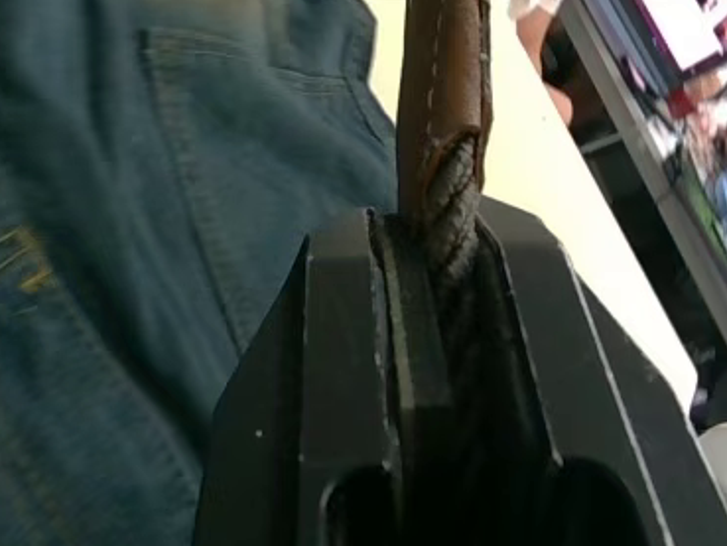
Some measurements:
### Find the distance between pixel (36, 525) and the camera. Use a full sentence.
From the lens, pixel (36, 525) is about 7.4 in away.

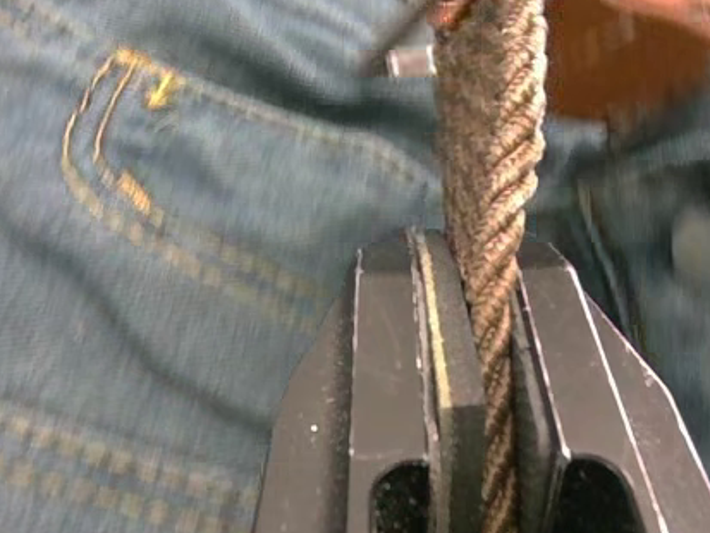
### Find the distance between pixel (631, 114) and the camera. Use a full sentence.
From the lens, pixel (631, 114) is about 4.0 in away.

